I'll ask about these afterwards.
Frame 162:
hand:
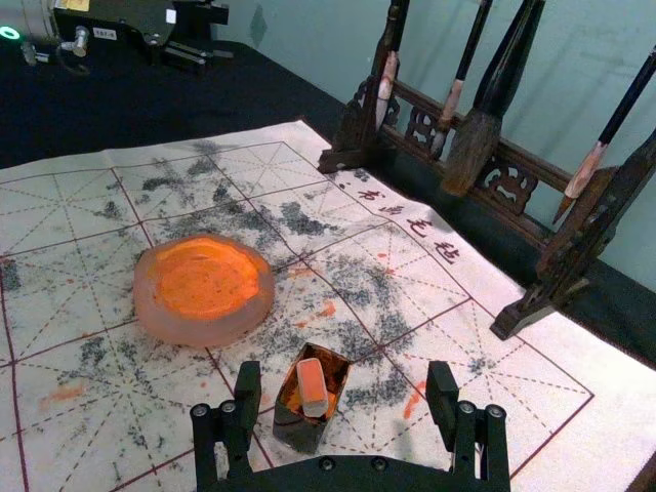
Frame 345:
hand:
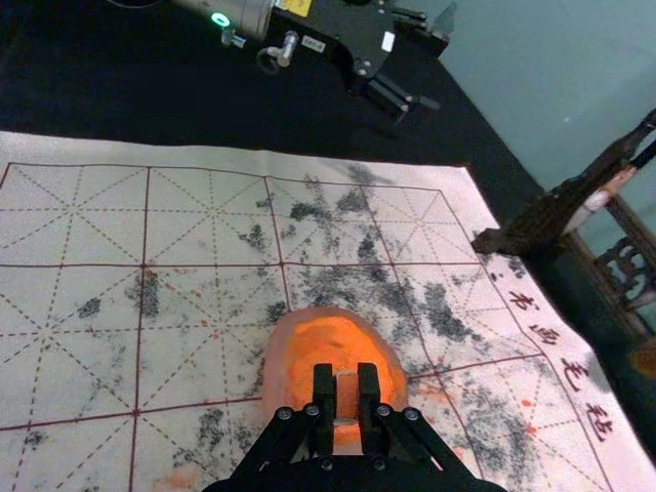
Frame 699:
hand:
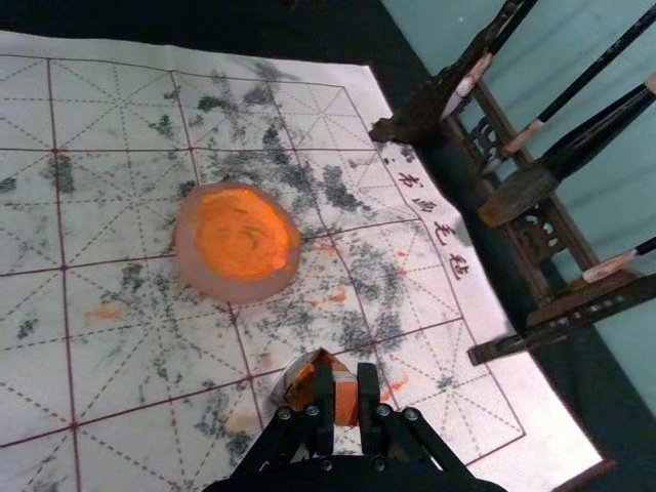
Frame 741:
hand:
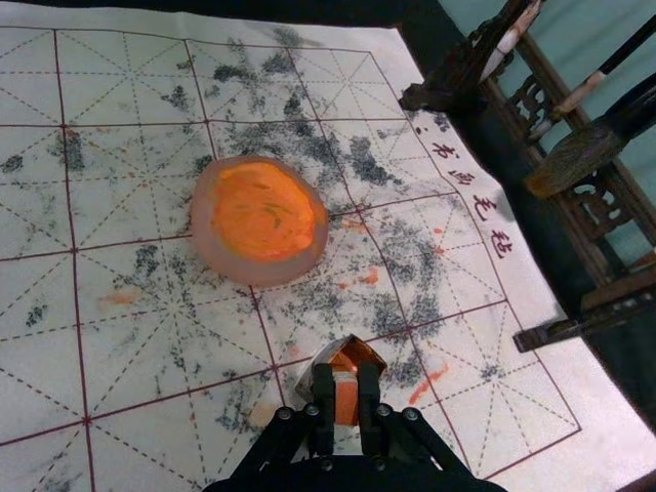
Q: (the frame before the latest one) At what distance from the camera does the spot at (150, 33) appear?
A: 40.1 centimetres
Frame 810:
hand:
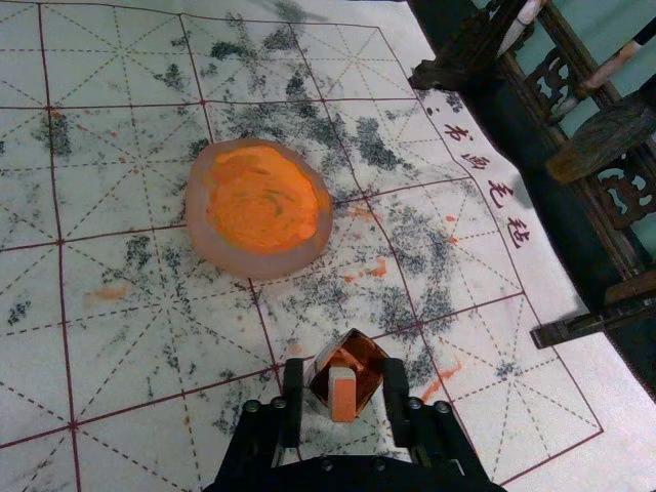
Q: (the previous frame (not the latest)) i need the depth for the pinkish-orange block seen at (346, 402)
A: 14.8 centimetres
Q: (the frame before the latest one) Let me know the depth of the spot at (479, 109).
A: 43.6 centimetres
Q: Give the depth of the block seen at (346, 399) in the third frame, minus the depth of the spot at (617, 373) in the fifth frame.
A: -13.9 centimetres
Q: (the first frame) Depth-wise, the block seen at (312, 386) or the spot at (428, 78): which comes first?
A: The block seen at (312, 386)
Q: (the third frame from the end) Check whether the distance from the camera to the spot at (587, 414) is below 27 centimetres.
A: No
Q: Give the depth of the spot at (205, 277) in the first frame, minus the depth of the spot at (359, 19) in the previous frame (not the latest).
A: -18.0 centimetres
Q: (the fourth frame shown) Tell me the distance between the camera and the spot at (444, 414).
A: 25.8 centimetres
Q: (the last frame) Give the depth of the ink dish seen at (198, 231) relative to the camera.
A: 23.8 centimetres
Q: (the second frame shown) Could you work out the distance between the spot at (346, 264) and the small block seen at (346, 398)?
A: 18.2 centimetres
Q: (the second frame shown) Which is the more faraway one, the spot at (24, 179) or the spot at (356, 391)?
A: The spot at (24, 179)
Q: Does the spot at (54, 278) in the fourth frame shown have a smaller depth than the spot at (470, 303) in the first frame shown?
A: Yes
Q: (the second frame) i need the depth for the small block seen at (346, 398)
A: 15.8 centimetres
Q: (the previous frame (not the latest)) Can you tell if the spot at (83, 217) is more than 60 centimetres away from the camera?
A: No
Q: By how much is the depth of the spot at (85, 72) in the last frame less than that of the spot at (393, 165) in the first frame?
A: 19.7 centimetres
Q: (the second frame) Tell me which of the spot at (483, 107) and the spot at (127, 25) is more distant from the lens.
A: The spot at (483, 107)
